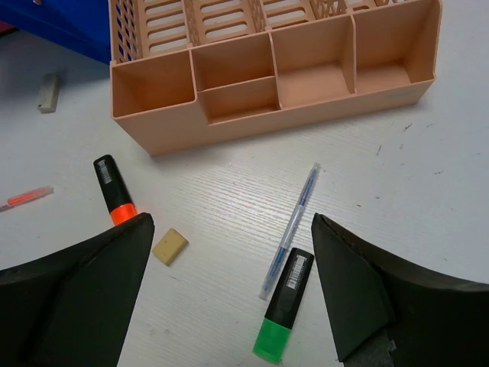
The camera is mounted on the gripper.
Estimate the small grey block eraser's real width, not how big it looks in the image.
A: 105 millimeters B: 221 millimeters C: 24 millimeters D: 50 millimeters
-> C
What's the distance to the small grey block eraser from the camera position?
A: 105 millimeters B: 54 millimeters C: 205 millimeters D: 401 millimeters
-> D
